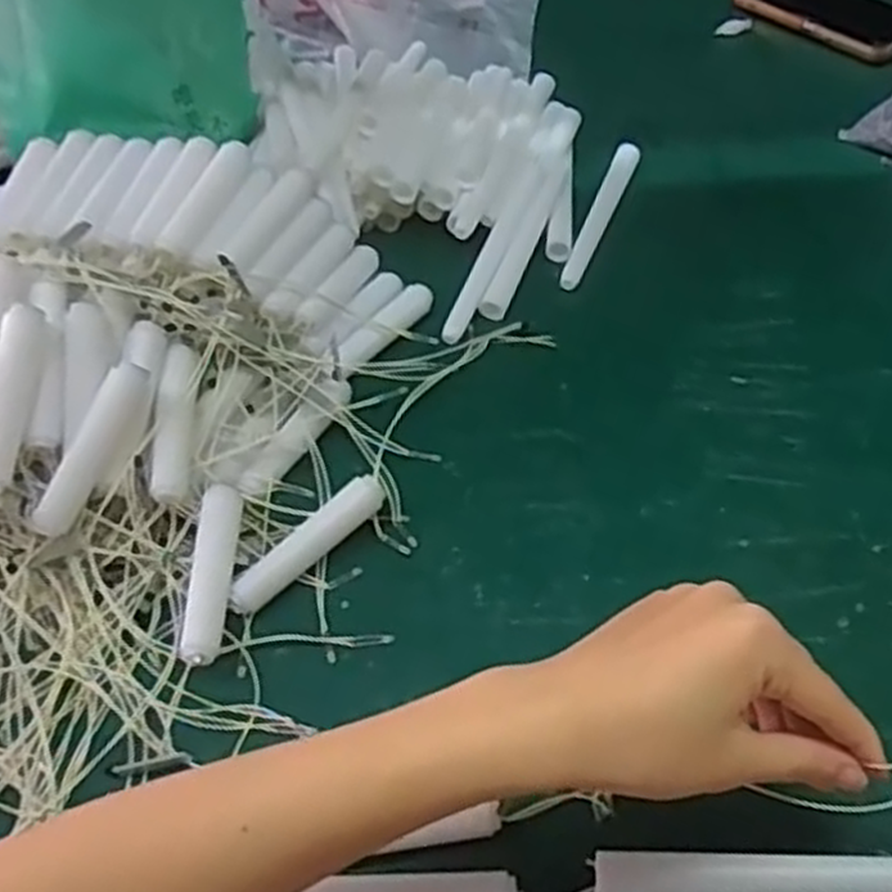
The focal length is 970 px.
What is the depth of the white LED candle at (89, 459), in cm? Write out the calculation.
Edges: (140, 367), (46, 536)
Physical size ≈ 9.2 cm
Size in the image = √((140 - 46)² + (536 - 367)²) = 193 px
Depth = focal length × physical size / size in the image = 970 × 9.2 / 193 = 46.2 cm
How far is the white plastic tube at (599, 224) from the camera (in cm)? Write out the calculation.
Edges: (633, 144), (567, 290)
Physical size ≈ 11.0 cm
Size in the image = √((633 - 567)² + (290 - 144)²) = 160 px
Depth = focal length × physical size / size in the image = 970 × 11.0 / 160 = 66.7 cm
